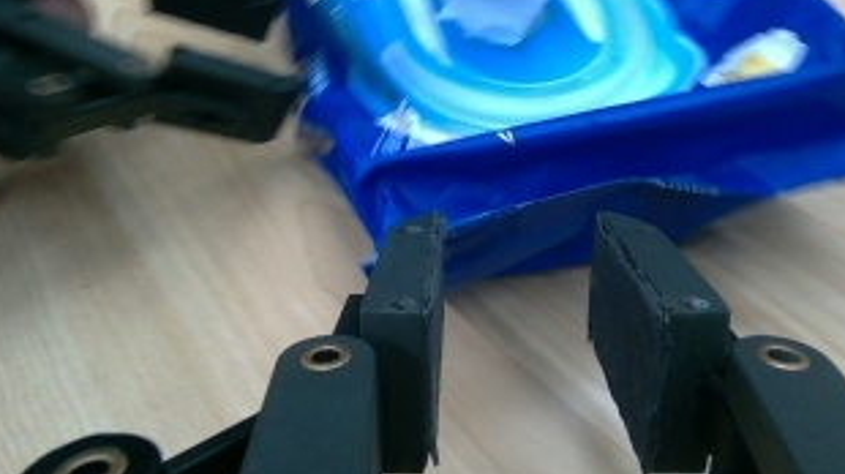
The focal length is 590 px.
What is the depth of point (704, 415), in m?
0.074
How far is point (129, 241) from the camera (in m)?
0.186
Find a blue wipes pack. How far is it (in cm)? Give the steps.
Position in the image: (554, 83)
Endpoints: (304, 112), (843, 17)
Size in pixels = √((843 - 304)² + (112 - 17)²) = 547 px
Actual size ≈ 14.2 cm
Depth = focal length × actual size / size in pixels = 590 × 14.2 / 547 = 15.3 cm
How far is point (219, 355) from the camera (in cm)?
15.5
